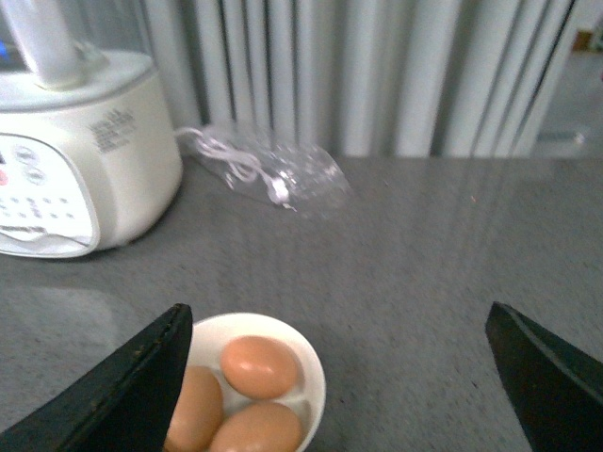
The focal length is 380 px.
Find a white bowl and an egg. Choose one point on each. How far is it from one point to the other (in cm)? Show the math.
White bowl: at (214, 331), depth ≈ 27.8 cm
Egg: at (267, 426), depth ≈ 22.1 cm
Difference in the image plane ≈ 6.0 cm
Depth difference = 27.8 - 22.1 = 5.7 cm
Total distance = √(difference in the image plane² + depth difference²) = √(6.0² + 5.7²) = 8.3 cm
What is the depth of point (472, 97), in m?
0.56
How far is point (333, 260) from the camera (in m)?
0.41
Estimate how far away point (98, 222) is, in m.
0.36
